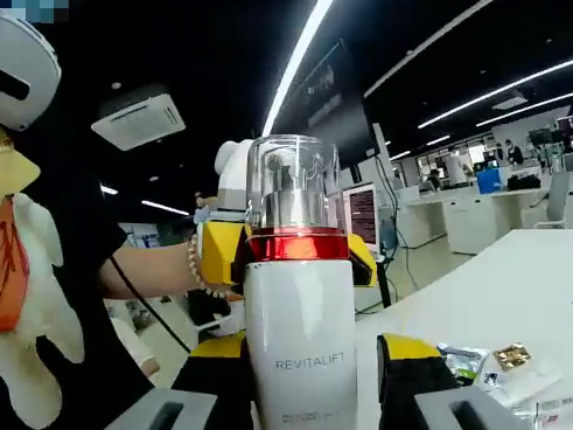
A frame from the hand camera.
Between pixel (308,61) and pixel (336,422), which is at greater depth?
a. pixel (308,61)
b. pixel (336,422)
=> a
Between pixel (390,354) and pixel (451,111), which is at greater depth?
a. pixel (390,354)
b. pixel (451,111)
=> b
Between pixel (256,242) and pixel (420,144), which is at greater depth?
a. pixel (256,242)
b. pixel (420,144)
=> b
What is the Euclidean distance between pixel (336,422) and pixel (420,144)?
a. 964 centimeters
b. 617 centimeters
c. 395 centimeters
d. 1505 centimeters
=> b
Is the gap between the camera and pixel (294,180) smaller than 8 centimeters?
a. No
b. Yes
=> a
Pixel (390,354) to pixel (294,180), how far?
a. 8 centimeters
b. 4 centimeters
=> a
